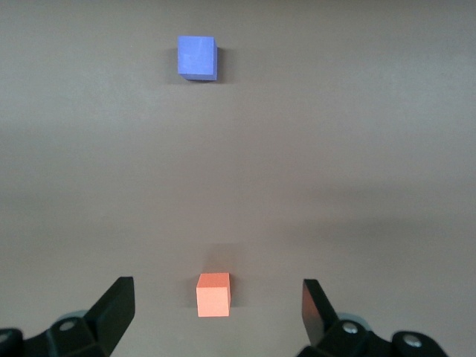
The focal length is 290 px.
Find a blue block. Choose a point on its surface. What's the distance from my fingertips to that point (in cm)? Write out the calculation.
Where the fingertips would meet: at (220, 284), depth: about 16.4 cm
Blue block: at (197, 50), depth: about 47.6 cm
Ahead = object depth - fingertip depth = 47.6 - 16.4 = 31.2 cm
Right of the fingertips: about -6.0 cm
Down from the fingertips: about -27.5 cm
Total distance = sqrt(ahead^2 + right^2 + down^2) = sqrt(31.2^2 + (-6.0)^2 + (-27.5)^2) = 42.0 cm
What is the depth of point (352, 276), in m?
0.604
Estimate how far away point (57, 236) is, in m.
0.597
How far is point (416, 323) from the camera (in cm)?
62.0
